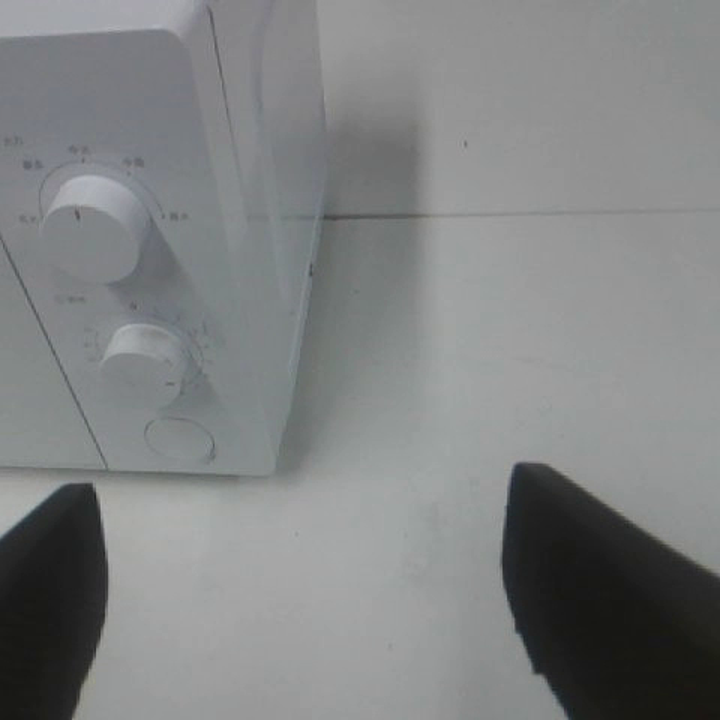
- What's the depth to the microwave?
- About 27.0cm.
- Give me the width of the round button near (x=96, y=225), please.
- About 3.5cm.
